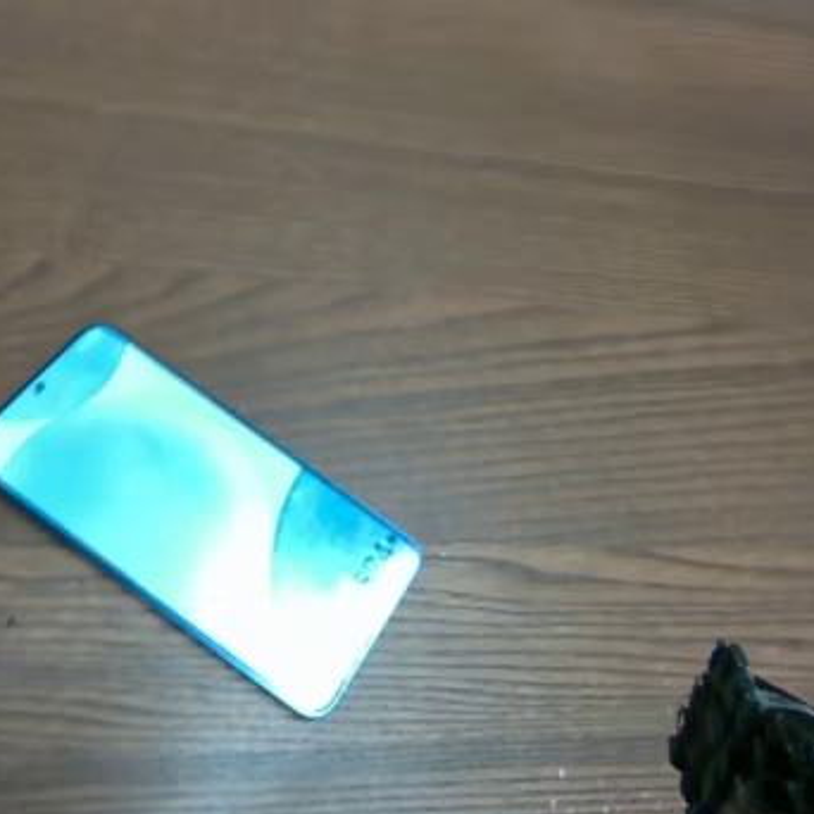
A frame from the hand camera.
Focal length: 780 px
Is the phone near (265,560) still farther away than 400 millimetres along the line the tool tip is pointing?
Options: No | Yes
No
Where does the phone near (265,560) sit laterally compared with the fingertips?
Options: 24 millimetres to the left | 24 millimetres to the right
24 millimetres to the left
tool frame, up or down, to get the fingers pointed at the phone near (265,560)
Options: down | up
down
